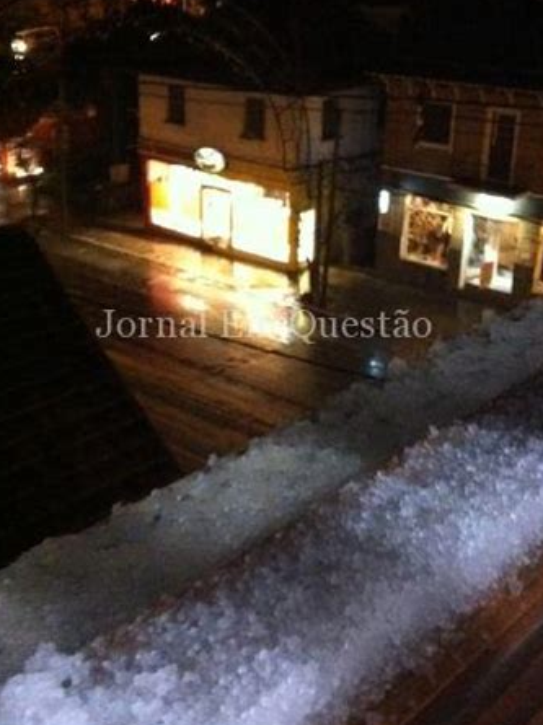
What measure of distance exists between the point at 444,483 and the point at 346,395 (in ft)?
2.60

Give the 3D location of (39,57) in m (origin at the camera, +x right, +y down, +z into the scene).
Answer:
(-5.68, -7.48, 20.33)

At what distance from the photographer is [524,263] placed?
18.8 meters

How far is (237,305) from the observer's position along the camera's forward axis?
65.1 ft

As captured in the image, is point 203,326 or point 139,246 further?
point 139,246

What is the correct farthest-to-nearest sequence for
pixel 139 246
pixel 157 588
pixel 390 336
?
pixel 139 246
pixel 390 336
pixel 157 588

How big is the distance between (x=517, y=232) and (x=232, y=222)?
7.84 meters

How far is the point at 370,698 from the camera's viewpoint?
4.50 ft

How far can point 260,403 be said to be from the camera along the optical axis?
15719 millimetres

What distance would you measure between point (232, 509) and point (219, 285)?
1903 cm

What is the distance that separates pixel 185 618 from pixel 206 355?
52.9 ft

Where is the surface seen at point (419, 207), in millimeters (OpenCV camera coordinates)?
(3598, -3759, 20325)

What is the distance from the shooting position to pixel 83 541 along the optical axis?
197cm

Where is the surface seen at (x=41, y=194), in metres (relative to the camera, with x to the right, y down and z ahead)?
(-7.27, -5.31, 26.39)

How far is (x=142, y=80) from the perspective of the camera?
23240 millimetres

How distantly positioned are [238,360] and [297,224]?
5.80 m

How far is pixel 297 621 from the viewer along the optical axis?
1.50m

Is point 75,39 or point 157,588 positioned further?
point 75,39

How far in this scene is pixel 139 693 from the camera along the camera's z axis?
52.5 inches

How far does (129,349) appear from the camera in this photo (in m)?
17.7

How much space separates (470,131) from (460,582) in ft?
60.9

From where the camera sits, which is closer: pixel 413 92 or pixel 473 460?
pixel 473 460

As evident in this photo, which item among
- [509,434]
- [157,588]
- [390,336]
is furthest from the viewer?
[390,336]
